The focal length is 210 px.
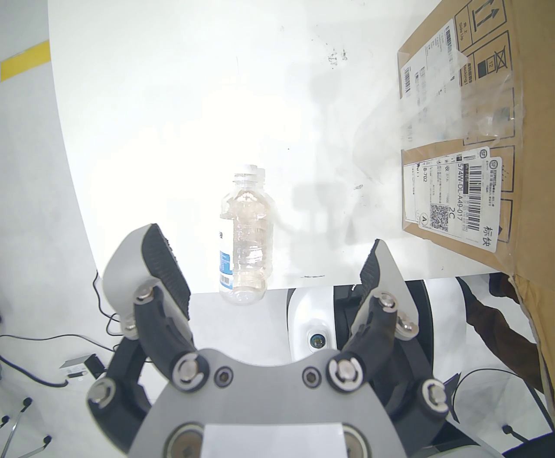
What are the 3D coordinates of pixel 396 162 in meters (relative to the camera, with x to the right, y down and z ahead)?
(0.174, -0.094, 0.277)

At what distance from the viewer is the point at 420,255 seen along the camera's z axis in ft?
0.985

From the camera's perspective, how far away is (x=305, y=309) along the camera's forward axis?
0.633 meters

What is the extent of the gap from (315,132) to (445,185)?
0.163 metres

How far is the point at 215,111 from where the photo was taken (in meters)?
0.280

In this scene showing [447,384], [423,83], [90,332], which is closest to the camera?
[423,83]

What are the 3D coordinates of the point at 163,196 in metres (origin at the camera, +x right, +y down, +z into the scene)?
(-0.161, -0.052, 0.309)

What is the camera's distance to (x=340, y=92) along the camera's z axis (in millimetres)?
264

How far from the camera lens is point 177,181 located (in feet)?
0.993

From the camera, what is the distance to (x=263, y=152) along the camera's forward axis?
0.939 ft

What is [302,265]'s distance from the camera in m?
0.315

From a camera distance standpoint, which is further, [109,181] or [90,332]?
[90,332]

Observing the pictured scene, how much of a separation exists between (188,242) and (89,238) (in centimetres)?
18.2

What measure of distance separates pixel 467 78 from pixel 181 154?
1.065 ft

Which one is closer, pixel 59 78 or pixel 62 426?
pixel 59 78

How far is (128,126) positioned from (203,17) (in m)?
0.180

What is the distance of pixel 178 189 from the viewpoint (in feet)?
1.000
